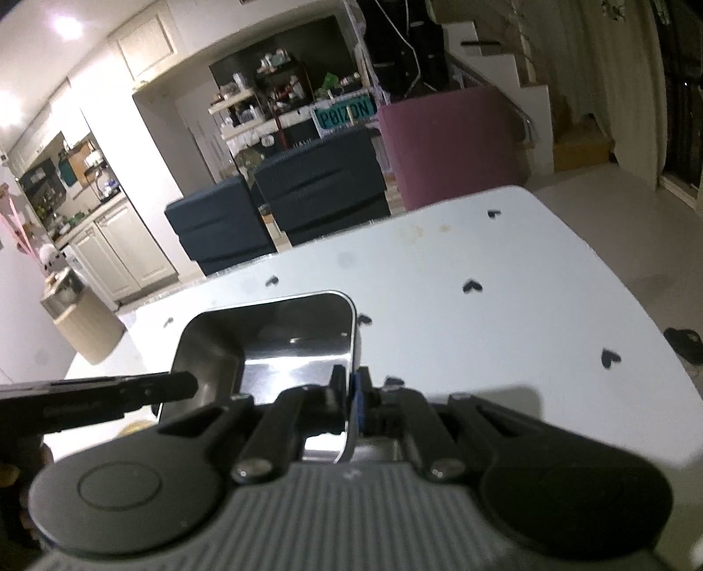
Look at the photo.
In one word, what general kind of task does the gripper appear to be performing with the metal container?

Grasping

In this image, is the white table at 505,316 over 81 centimetres away from the camera? (yes/no)

No

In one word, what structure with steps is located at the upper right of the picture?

Staircase

What's the as-the-crow-flies distance from the white table at 505,316 to the beige bin at 84,325? No need to be exact. Say it as you would aloud.

Eighty-one centimetres

Please report the distance between the lens and point 492,388. No need to be exact. Say it as you would aloud.

Thirty centimetres

distance from camera to point 100,192? No need to be exact. Say it as you would aloud.

One hundred ninety-eight centimetres

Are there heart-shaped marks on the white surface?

Yes, there are.

